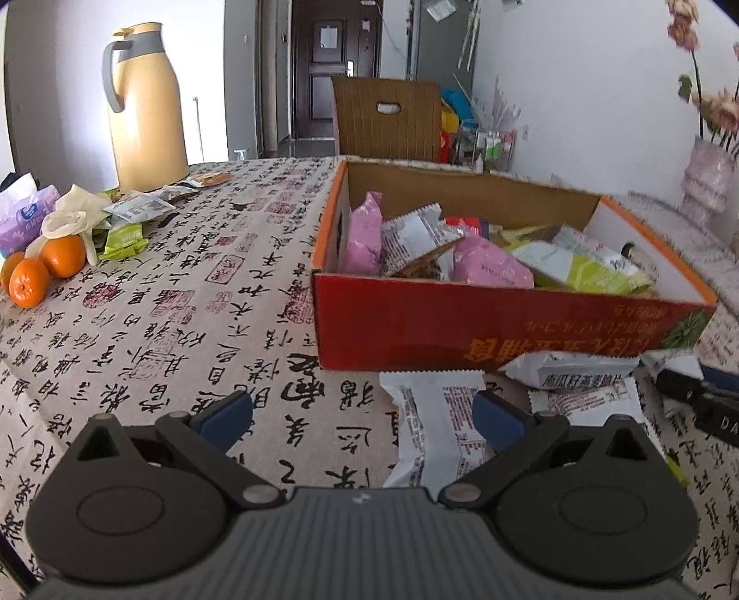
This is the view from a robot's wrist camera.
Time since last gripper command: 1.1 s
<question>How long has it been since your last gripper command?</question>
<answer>1.1 seconds</answer>
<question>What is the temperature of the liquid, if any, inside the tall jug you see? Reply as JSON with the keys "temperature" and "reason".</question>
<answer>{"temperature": null, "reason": "I can't tell from a photo what is inside the jug or how hot it is"}</answer>
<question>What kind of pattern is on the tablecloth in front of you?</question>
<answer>It is covered in dark, calligraphy-like characters with some reddish stamp-like marks.</answer>
<question>For this image, is the yellow thermos jug located at [143, 111] less than 860 millimeters away from the camera?</question>
<answer>Yes</answer>
<question>the spot at pixel [267, 305] further than 200 millimeters from cam</question>
<answer>Yes</answer>
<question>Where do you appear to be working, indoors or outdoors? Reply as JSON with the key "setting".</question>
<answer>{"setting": "indoors"}</answer>
